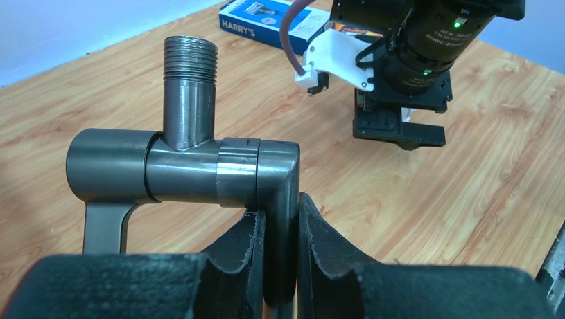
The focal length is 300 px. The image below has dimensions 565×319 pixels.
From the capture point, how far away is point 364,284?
3.6cm

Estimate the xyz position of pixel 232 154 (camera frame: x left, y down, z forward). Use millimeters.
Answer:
(18, -2, 109)

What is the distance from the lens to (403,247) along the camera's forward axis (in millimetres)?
321

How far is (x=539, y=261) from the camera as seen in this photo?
31.2 cm

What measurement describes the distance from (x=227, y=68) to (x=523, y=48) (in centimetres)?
58.6

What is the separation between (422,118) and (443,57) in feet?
0.706

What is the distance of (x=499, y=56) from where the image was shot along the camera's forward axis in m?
0.545

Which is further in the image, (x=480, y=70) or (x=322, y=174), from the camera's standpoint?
(x=480, y=70)

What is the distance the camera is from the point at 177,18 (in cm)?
63.0

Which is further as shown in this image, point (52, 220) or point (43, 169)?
point (43, 169)

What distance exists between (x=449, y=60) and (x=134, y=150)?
10.01 inches

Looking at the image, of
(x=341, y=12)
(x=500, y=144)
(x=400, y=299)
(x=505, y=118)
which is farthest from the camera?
(x=505, y=118)

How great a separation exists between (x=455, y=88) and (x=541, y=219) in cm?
23.7

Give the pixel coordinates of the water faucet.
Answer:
(187,164)

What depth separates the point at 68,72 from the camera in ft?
1.662

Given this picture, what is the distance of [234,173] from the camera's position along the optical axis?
107 mm

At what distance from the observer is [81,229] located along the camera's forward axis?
0.332m

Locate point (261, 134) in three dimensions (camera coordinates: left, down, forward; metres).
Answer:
(0.029, -0.035, 0.421)
